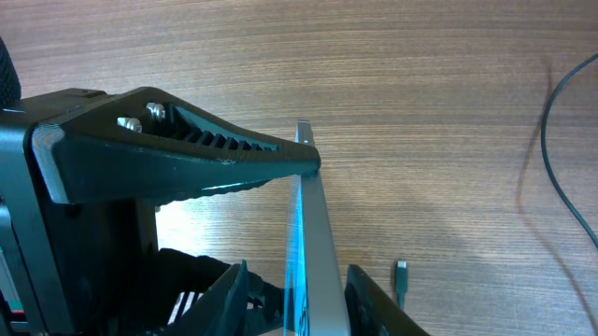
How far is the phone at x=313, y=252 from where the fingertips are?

Around 29 millimetres.

